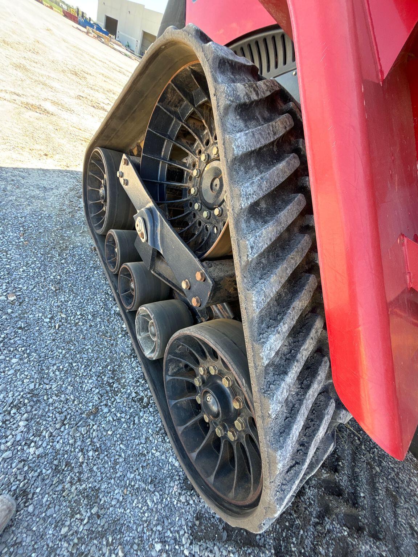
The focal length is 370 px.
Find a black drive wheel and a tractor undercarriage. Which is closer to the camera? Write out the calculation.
Black drive wheel: pixel (187, 164), depth ≈ 155.1 cm
Tractor undercarriage: pixel (219, 271), depth ≈ 124.1 cm
Compare the depths: 124.1 < 155.1
Answer: tractor undercarriage
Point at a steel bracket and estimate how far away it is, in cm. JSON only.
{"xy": [173, 247], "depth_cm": 133.2}
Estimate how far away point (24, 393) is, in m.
1.43
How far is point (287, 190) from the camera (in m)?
1.07
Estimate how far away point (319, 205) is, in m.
0.80
